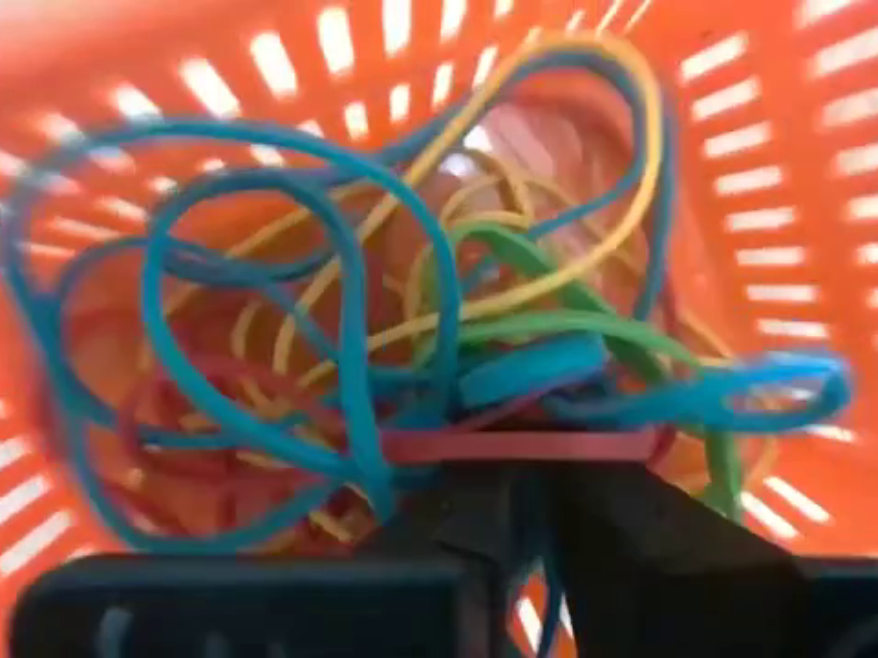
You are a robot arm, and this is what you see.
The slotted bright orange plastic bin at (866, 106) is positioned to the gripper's right.
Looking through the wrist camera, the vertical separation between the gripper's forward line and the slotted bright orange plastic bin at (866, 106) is 5.6 cm up.
